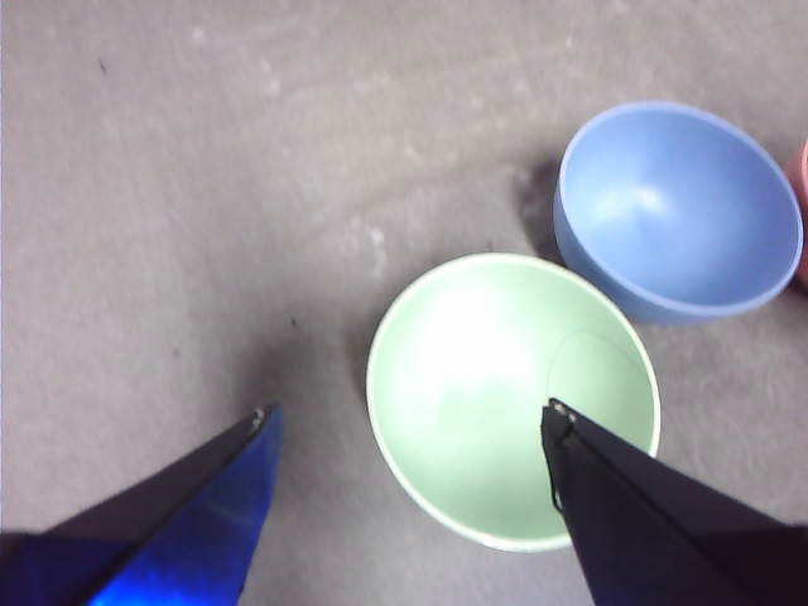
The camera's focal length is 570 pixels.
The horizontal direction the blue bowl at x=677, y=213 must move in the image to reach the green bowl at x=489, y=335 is left.
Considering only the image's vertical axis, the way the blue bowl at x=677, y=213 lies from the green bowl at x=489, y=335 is up.
